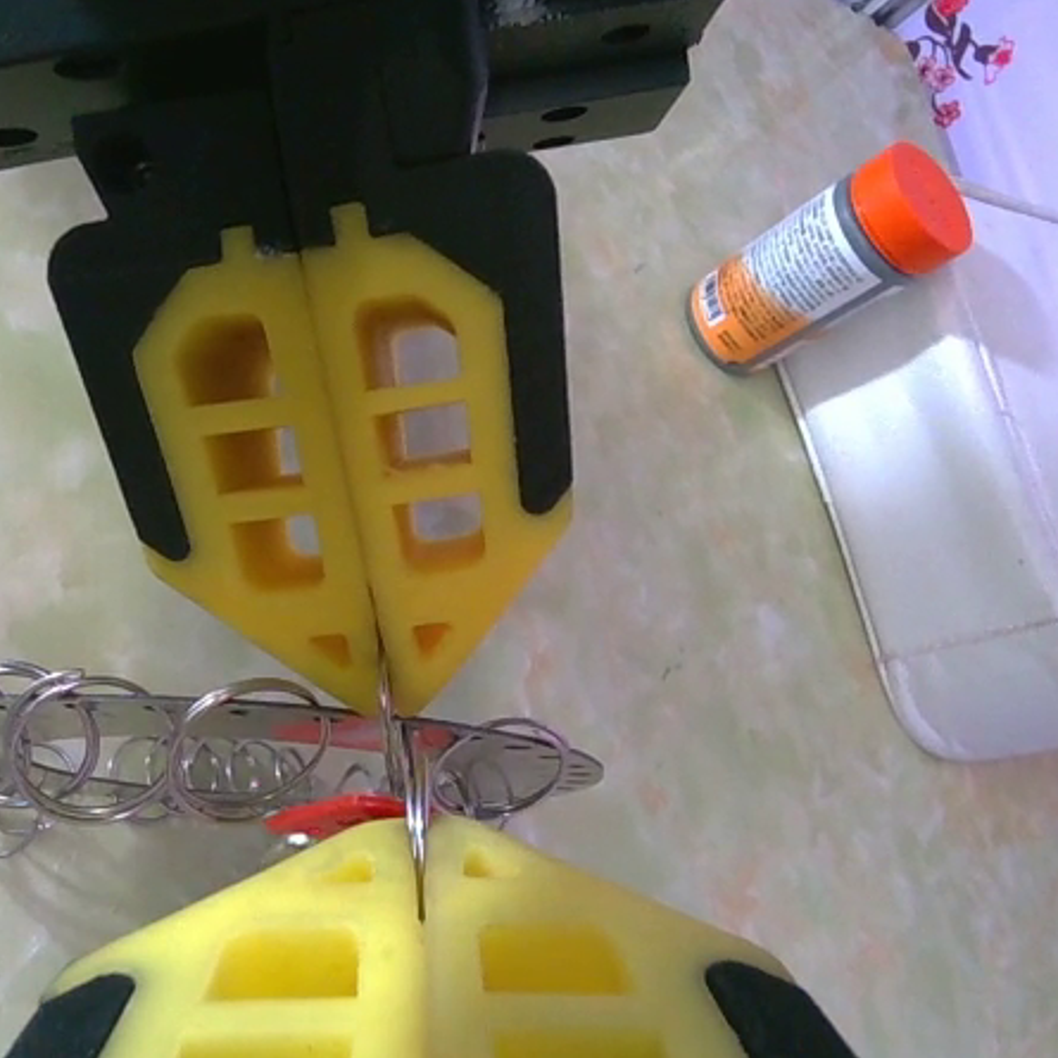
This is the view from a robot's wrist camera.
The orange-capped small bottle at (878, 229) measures 5 centimetres across.
